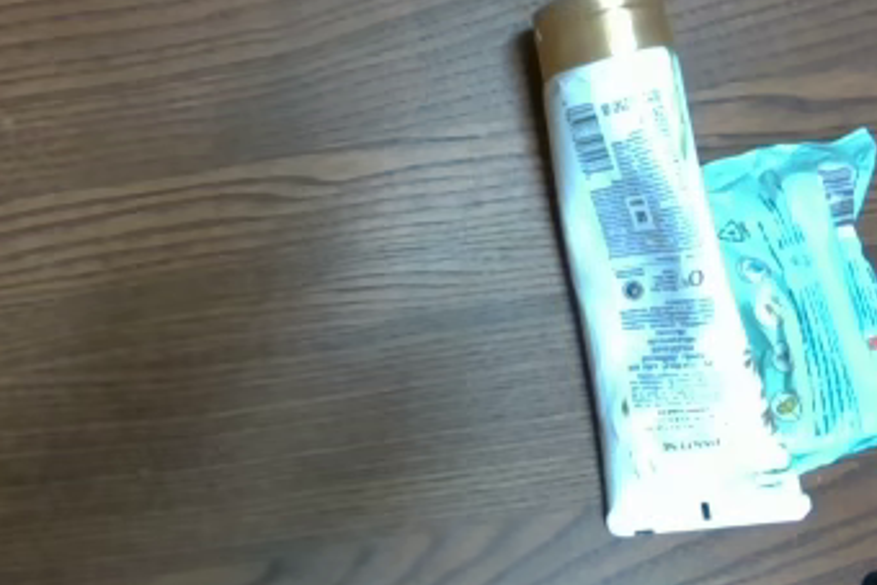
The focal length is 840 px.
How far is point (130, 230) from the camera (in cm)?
33.8
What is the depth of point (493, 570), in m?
0.353
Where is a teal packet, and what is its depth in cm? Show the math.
Pixel: (834, 356)
Endpoints: (785, 144), (861, 450)
Span in the image = sqrt((861 - 785)^2 + (450 - 144)^2) = 315 px
Actual span: about 12.3 cm
Depth = focal length * actual span / span in the image = 840 * 12.3 / 315 = 32.8 cm
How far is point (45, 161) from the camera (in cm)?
33.4
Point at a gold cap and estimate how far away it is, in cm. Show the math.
Pixel: (604, 21)
Endpoints: (538, 43), (664, 5)
Span in the image = sqrt((664 - 538)^2 + (43 - 5)^2) = 132 px
Actual span: about 4.6 cm
Depth = focal length * actual span / span in the image = 840 * 4.6 / 132 = 29.3 cm
